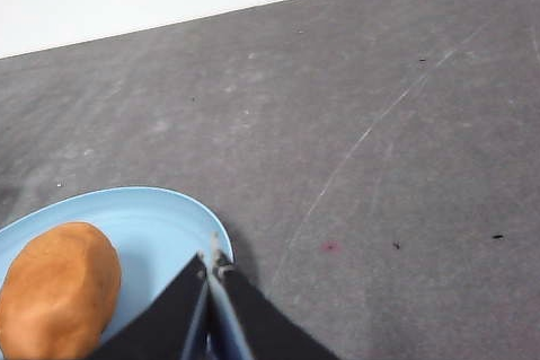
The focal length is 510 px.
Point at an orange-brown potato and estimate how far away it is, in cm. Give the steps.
Location: (60, 289)
Opposite edges: (0, 291), (117, 291)
Size in the image = 117 - 0 = 117 px
True size ≈ 6.1 cm
Depth = focal length * true size / size in the image = 510 * 6.1 / 117 = 26.6 cm
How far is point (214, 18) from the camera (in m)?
0.752
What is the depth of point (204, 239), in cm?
32.2
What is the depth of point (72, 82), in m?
0.665
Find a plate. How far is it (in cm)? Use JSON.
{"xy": [158, 227], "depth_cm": 35.1}
